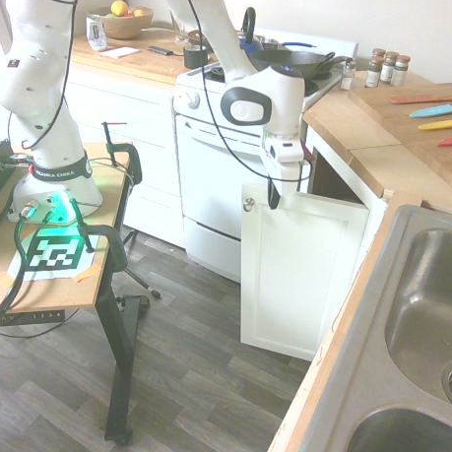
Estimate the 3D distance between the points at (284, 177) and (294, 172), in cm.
2.6
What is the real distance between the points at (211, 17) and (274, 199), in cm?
43.5
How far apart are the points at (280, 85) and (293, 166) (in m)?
0.17
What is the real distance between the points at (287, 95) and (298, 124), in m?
0.08
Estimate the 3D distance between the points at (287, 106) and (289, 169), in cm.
13.1
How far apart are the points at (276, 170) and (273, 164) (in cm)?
2.6
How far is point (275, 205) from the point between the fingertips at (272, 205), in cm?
1.2
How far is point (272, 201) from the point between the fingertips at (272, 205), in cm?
2.5
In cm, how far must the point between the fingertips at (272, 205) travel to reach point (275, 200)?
2.7
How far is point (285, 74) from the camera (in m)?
0.77
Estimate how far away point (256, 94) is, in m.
0.79
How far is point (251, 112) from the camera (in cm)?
79.9
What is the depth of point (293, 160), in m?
0.83
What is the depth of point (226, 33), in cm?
81.9
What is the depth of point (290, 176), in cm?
84.4
